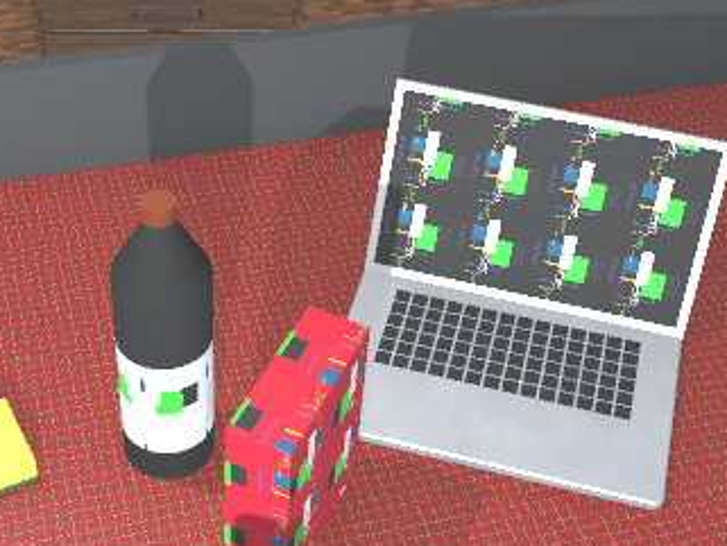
Query: How far do you reckon the laptop located at (533, 288) is from the point at (417, 229) in centimeters?
Result: 14
Query: Tell me the distance between the box located at (295, 442) and the point at (673, 481). I need it in centimeters.
Result: 44
Query: In terms of depth, which comes first from the camera: the point at (202, 304) or the laptop located at (533, 288)?
Result: point at (202, 304)
Query: Estimate the distance from the camera to the point at (381, 356). I need it in centimeters.
Result: 141
Query: Is the bottle located at (164, 343) in excess of 300 centimetres from the lens? Write 1 for yes and 0 for no.
Result: 0
Query: please estimate depth for the point at (132, 429)
I need it in centimeters.
Result: 126
